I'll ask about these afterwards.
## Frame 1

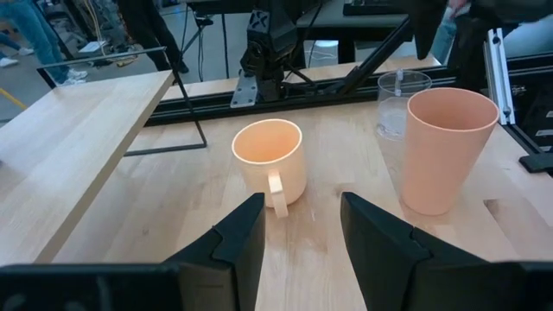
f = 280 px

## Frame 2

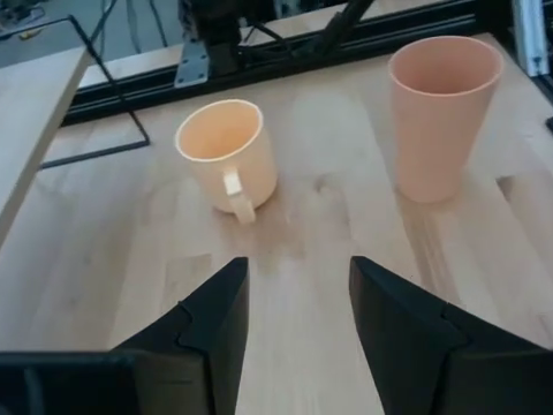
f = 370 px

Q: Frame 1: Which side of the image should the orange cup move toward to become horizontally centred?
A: Left.
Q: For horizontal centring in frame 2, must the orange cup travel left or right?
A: Left.
